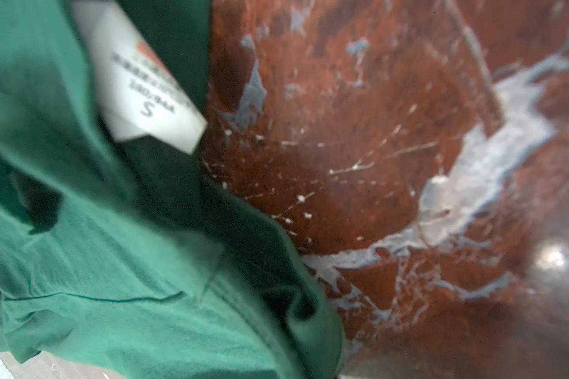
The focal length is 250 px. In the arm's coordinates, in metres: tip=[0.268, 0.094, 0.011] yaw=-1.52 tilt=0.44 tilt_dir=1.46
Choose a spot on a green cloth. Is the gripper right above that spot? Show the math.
Green cloth: at (128, 271)
Where the gripper would land: (310, 350)
Gap right in the picture ≈ -0.067 m
Gap up in the picture ≈ 0.028 m
Picture right, in the arm's axes = (cos(yaw), sin(yaw)) = (cos(-1.52), sin(-1.52)) = (0.051, -0.999)
Picture up, in the arm's axes = (-sin(yaw), cos(yaw)) = (0.999, 0.051)
Move = gap right × picture right + gap up × picture up = -0.067 × (0.051, -0.999) + 0.028 × (0.999, 0.051) = (0.025, 0.068) m
New position = tip + move = (0.268, 0.094) + (0.025, 0.068) = (0.293, 0.162) m
Length of the move = √(0.025² + 0.068²) = 0.072 m
Lined up (within 0.02 m)? 0.072 ≥ 0.02, so no
